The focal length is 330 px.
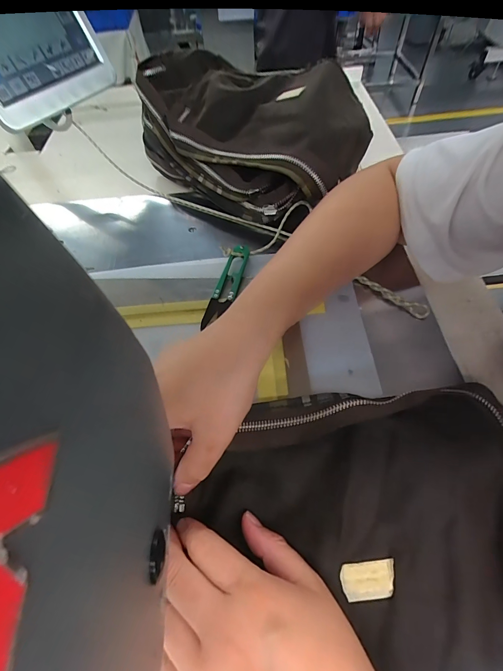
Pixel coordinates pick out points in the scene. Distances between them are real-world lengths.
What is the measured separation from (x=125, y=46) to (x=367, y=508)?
2.146 metres

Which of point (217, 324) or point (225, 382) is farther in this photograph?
point (217, 324)

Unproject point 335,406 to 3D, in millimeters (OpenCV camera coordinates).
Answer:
(60, 51, 233)

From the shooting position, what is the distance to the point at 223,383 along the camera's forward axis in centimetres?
19.3

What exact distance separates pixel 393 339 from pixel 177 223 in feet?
0.942

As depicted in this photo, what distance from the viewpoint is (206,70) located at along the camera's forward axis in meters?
0.400

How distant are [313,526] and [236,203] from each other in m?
0.311

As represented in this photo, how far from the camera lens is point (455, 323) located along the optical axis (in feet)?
0.990

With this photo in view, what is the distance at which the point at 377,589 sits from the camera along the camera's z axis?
0.630ft

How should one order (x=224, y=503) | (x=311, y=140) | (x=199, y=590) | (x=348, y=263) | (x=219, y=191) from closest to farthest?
(x=199, y=590) → (x=224, y=503) → (x=348, y=263) → (x=311, y=140) → (x=219, y=191)

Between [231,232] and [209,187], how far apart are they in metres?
0.053

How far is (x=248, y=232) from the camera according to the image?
0.377 meters

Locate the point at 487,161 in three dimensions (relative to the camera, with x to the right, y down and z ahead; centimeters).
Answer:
(16.0, -11.8, 22.1)

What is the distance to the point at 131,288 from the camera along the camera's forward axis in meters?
0.327

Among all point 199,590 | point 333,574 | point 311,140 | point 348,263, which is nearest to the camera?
point 199,590

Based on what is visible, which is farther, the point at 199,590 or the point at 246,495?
the point at 246,495

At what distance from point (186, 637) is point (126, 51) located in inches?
86.56

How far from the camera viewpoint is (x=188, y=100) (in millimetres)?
391

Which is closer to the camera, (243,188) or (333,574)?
(333,574)

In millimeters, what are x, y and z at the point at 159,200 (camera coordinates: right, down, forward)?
(-113, -166, 401)

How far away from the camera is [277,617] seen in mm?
152

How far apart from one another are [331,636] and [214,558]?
0.212 feet

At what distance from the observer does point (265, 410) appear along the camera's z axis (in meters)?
0.236
